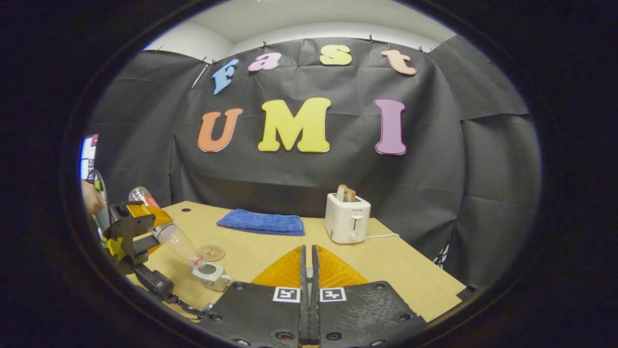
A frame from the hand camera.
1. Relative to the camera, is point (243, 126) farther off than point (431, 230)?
yep
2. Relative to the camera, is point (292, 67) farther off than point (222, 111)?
nope
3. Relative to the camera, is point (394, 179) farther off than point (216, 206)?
nope
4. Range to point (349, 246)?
50.4 cm
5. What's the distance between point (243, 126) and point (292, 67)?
49.4 cm
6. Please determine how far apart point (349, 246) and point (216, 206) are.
83.1 cm
